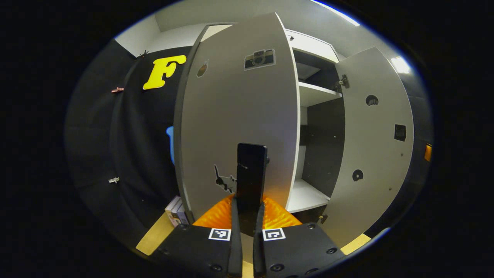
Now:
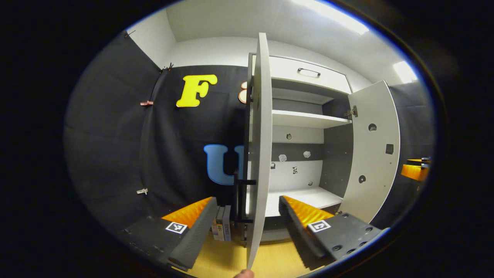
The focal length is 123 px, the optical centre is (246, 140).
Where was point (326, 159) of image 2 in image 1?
[310, 145]
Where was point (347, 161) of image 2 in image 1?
[337, 147]
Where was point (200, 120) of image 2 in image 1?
[164, 100]
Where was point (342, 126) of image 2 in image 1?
[330, 101]
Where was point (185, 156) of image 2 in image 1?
[149, 141]
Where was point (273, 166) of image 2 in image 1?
hidden
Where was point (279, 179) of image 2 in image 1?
hidden
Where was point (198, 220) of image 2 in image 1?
on the gripper
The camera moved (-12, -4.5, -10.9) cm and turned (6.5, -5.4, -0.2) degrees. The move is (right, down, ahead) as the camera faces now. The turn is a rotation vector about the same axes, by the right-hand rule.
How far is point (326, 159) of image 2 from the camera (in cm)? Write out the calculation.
In image 1: (310, 145)
Lens distortion: too large to triangulate
Estimated depth ≈ 65.5 cm
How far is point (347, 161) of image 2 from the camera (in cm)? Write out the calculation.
In image 1: (337, 147)
Lens distortion: too large to triangulate
Estimated depth ≈ 44.1 cm
